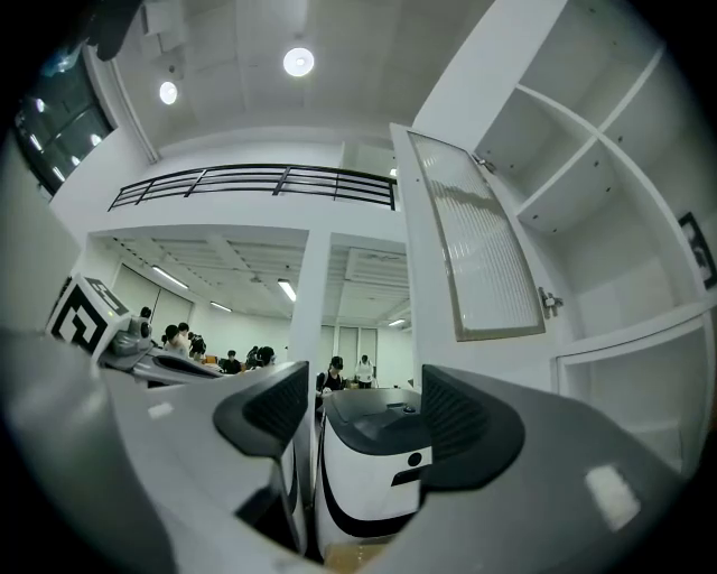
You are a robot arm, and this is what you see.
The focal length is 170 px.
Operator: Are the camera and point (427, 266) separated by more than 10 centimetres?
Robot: yes
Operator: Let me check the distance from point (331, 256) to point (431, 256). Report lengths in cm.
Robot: 206.4 centimetres
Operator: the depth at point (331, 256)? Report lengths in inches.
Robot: 86.5 inches
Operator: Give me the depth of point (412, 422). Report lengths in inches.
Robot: 17.9 inches
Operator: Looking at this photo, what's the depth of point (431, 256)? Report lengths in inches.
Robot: 8.5 inches
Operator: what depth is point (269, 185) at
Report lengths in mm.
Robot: 1906 millimetres
